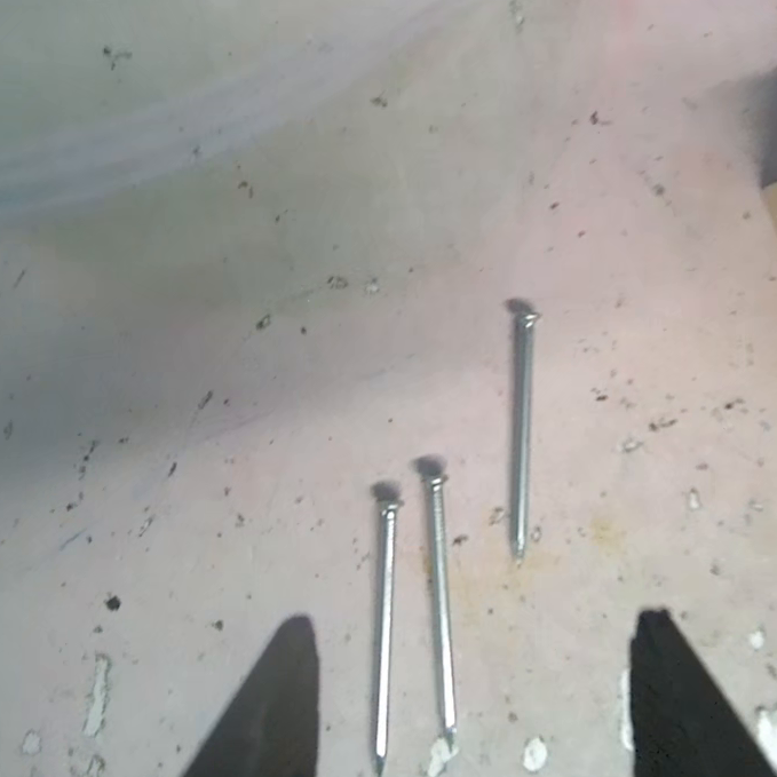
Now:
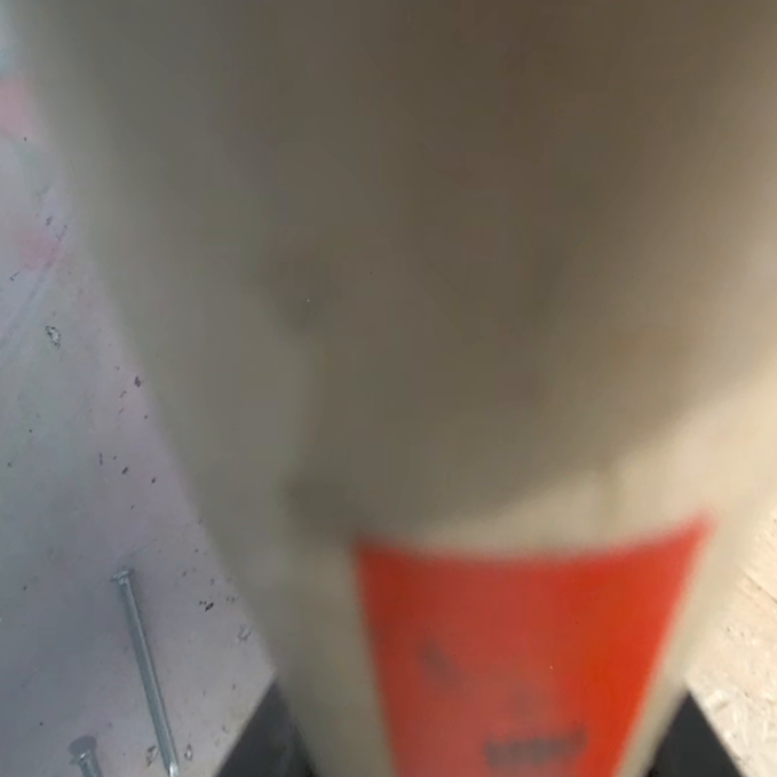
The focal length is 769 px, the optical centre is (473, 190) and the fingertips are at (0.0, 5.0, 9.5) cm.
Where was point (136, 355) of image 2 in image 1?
[605, 90]
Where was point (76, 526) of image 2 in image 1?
[484, 235]
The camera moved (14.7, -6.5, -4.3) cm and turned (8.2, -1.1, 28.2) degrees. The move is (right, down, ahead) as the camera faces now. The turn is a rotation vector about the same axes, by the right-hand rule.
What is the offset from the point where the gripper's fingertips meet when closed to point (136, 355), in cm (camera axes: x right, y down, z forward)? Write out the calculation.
Match in image 1: (605, 90)
Lens distortion: small
Corrected for the turn = (605, 90) rotated by (-8.2, 1.1, -28.2) degrees = (582, 143)
Parallax in x = 582 - 136 = 446 px
Pixels from centre = 582 - 473 = 109 px
Depth = (focal length * move right - pixels from centre * move ahead) / parallax = (769 * 14.7 - 109 * (-4.3)) / 446 = (11304.3 - (-468.7)) / 446 = 11773 / 446 = 26.4 cm
Right of the camera: about -11.5 cm
Down from the camera: about 5.3 cm
Offset = (right, down, depth) - fingertips = (-11.5, 5.3, 26.4) - (0.0, 5.0, 9.5) = (-11.5, 0.3, 16.9) cm
Would the fingertips close on that exact spot? no
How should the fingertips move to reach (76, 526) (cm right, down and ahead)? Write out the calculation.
Match in image 1: (484, 235)
Lens distortion: small
Corrected for the turn = (484, 235) rotated by (-8.2, 1.1, -28.2) degrees = (546, 328)
Parallax in x = 546 - 76 = 470 px
Pixels from centre = 546 - 473 = 73 px
Depth = (focal length * move right - pixels from centre * move ahead) / parallax = (769 * 14.7 - 73 * (-4.3)) / 470 = (11304.3 - (-313.9)) / 470 = 11618.2 / 470 = 24.7 cm
Right of the camera: about -12.7 cm
Down from the camera: about 10.0 cm
Offset = (right, down, depth) - fingertips = (-12.7, 10.0, 24.7) - (0.0, 5.0, 9.5) = (-12.7, 5.0, 15.2) cm
Would the fingertips close on that exact spot? no
